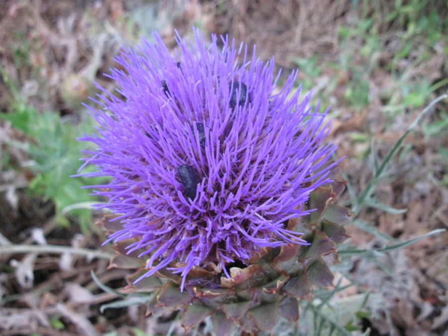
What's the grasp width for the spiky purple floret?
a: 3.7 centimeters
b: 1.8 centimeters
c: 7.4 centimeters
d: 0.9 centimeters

c: 7.4 centimeters

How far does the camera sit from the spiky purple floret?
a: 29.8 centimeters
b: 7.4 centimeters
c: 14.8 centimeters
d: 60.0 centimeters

c: 14.8 centimeters

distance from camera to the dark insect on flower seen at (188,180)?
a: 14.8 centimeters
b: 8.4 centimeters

a: 14.8 centimeters

